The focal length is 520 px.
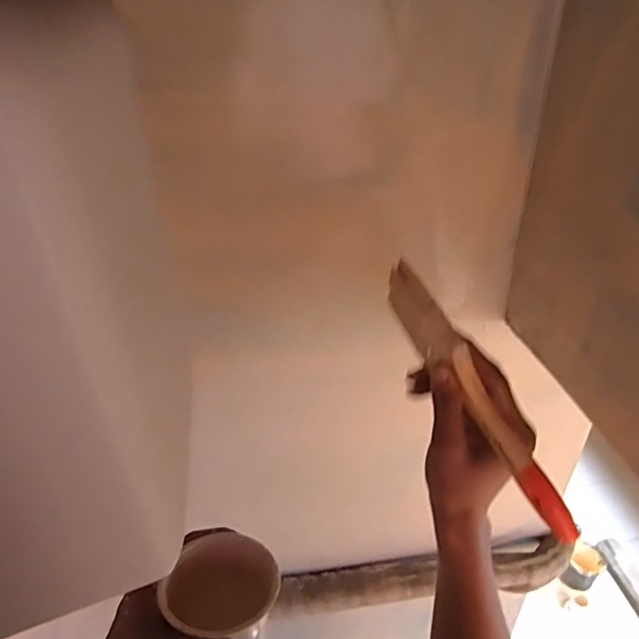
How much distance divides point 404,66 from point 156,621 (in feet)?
1.47

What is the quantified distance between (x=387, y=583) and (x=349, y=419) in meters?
0.29

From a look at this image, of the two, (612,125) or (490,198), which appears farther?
(490,198)

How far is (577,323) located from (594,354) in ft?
0.10

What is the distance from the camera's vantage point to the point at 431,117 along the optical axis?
1.374ft

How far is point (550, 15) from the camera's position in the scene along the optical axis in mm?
380

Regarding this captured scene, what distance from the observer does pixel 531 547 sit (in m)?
0.76

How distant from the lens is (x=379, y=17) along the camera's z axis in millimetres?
376

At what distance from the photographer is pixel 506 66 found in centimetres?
39.9

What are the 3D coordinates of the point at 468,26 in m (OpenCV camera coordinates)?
(0.111, -0.217, 0.385)

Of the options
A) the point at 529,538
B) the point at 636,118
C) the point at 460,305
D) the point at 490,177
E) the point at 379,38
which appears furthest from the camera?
the point at 529,538

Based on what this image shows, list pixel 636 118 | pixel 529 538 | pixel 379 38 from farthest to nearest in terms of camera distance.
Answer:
pixel 529 538, pixel 379 38, pixel 636 118

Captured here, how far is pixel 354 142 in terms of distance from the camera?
41.8 cm

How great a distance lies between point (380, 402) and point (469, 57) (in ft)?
1.16

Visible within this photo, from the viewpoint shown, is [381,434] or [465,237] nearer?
[465,237]

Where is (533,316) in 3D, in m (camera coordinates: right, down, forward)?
(0.200, -0.003, 0.483)

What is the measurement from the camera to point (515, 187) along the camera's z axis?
452mm

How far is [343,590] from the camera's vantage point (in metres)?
0.71

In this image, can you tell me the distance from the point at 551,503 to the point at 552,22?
340 mm

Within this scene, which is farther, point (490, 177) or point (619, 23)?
point (490, 177)

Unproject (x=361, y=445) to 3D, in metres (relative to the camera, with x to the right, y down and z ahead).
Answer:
(0.051, 0.152, 0.627)

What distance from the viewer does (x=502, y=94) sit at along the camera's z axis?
1.346ft

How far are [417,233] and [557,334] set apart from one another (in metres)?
0.15
